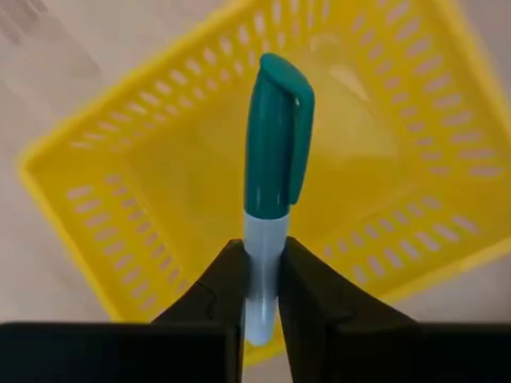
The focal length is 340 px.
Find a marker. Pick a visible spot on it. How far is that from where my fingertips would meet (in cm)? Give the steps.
Where the fingertips would meet: pixel (256, 251), depth ≈ 10.9 cm
Marker: pixel (281, 104), depth ≈ 7.5 cm
Ahead = object depth - fingertip depth = 7.5 - 10.9 = -3.4 cm
Right of the fingertips ≈ 0.2 cm
Down from the fingertips ≈ -3.8 cm
Straight-line distance = √(ahead² + right² + down²) = √((-3.4)² + 0.2² + (-3.8)²) = 5.1 cm
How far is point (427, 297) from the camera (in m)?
0.173
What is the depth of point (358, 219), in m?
0.167
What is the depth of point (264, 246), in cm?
9.0
